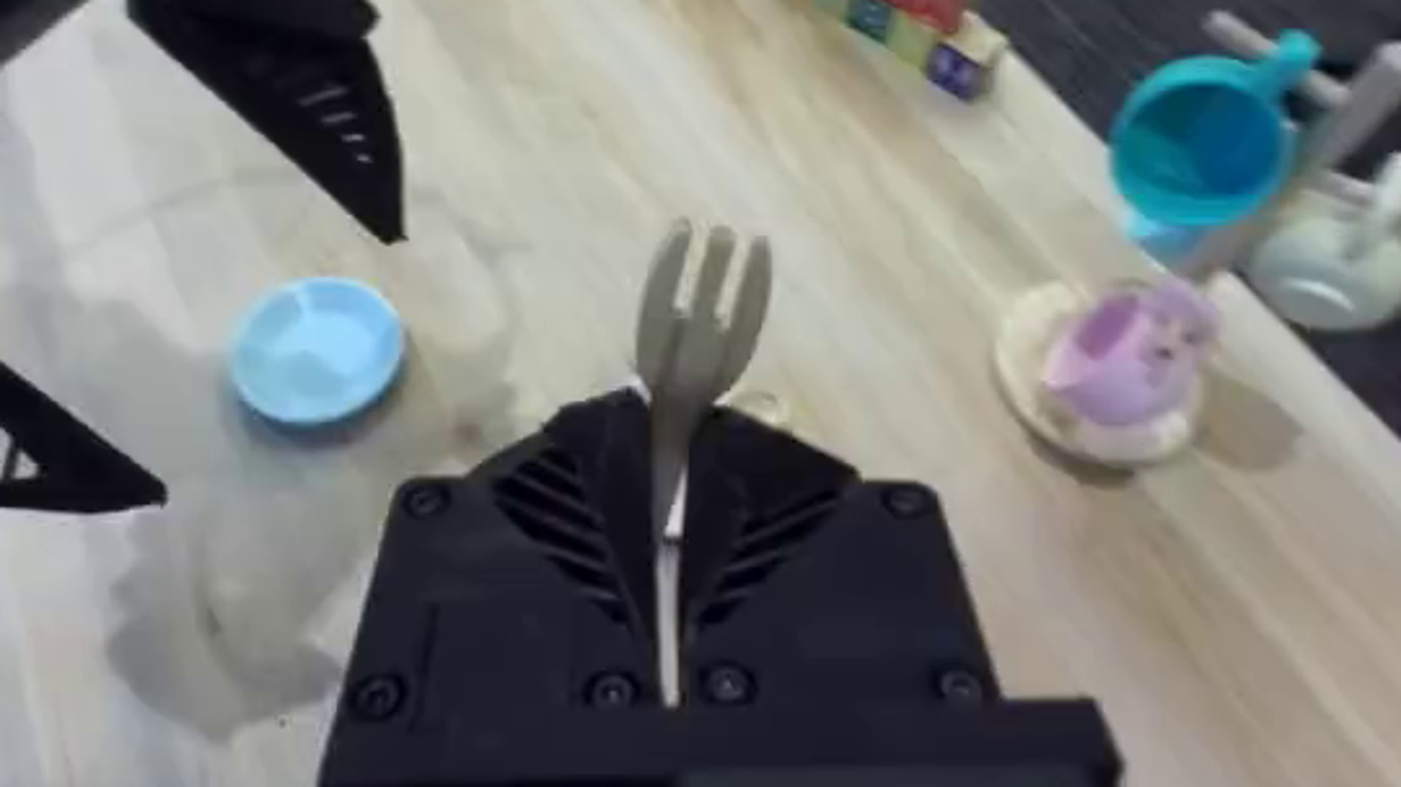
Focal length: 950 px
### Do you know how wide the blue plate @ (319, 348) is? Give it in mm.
approx. 81 mm

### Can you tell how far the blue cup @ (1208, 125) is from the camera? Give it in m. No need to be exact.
approx. 0.34 m

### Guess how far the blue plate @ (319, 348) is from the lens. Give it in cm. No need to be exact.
approx. 45 cm

